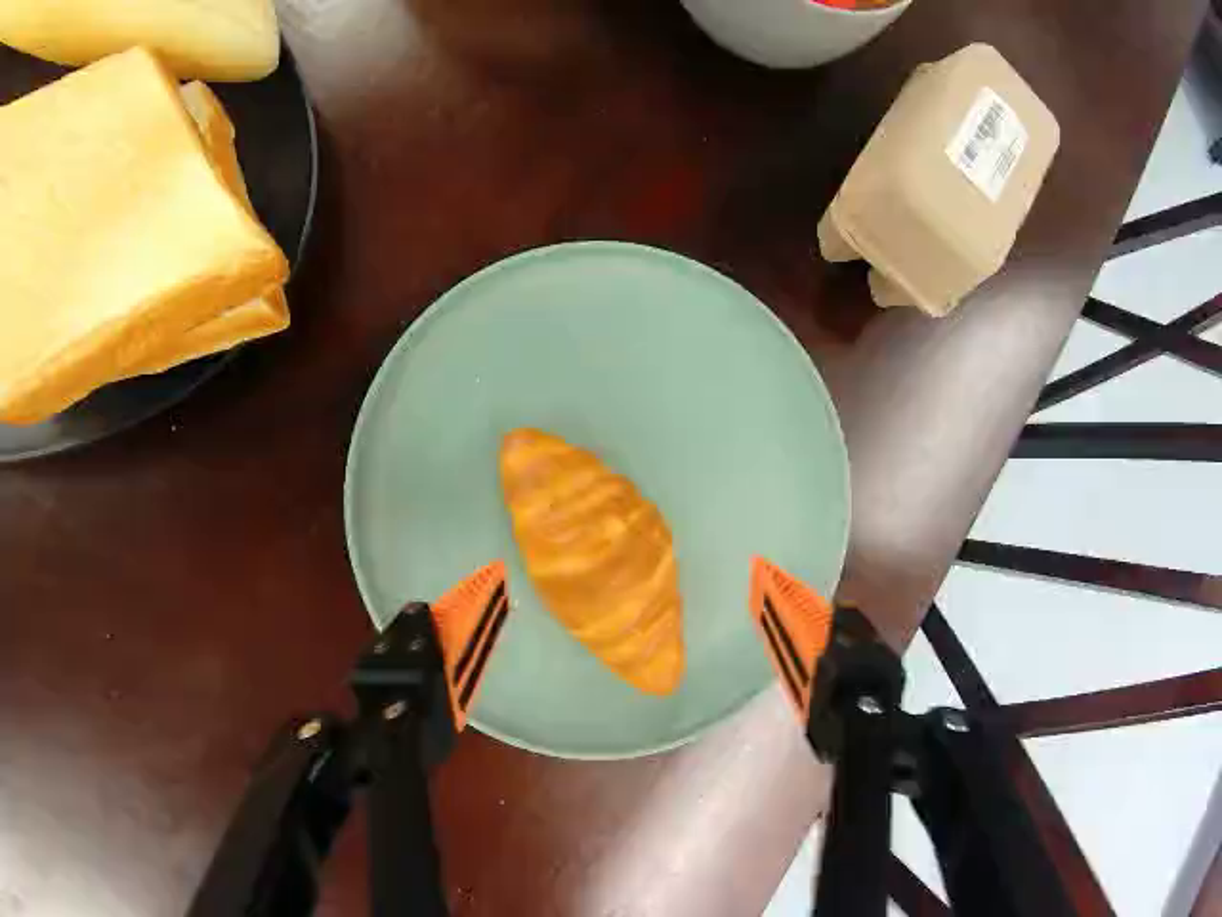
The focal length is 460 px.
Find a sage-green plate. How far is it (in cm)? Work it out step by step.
Location: (432, 411)
Edges: (432, 304), (763, 689)
Span in pixels = sqrt((763 - 432)^2 + (689 - 304)^2) = 508 px
Real span: about 25.1 cm
Depth = focal length * real span / span in pixels = 460 * 25.1 / 508 = 22.7 cm
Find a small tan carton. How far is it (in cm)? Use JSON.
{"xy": [948, 182], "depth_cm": 22.6}
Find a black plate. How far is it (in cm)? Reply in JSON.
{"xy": [300, 174], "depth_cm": 20.0}
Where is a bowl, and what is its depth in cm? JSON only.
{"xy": [783, 35], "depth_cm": 23.1}
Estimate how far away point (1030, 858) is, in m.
0.081
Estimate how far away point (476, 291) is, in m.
0.212
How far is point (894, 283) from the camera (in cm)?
25.8
